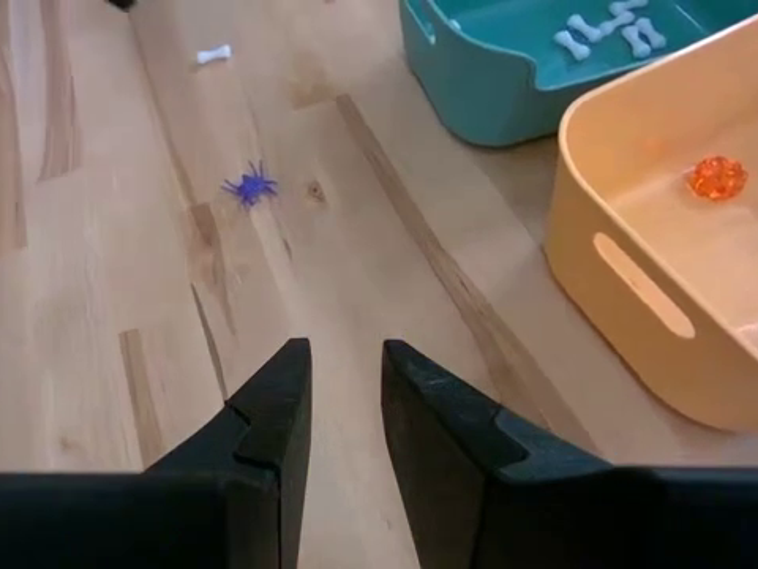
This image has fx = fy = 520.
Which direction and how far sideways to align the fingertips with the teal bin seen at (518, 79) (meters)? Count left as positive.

-0.087

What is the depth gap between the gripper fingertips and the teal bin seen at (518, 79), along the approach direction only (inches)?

6.3

